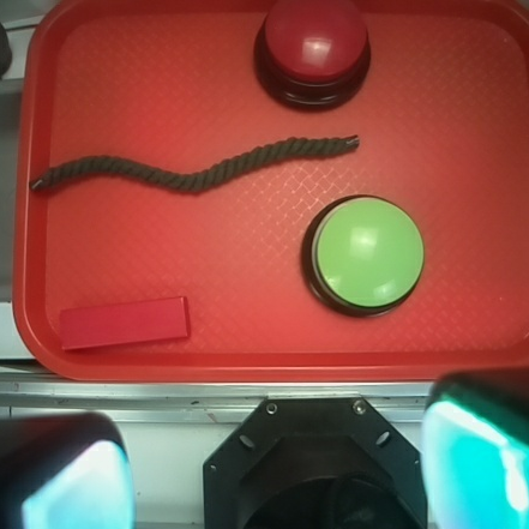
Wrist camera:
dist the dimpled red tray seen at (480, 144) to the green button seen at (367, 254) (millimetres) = 136
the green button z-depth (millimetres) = 258
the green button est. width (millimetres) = 73
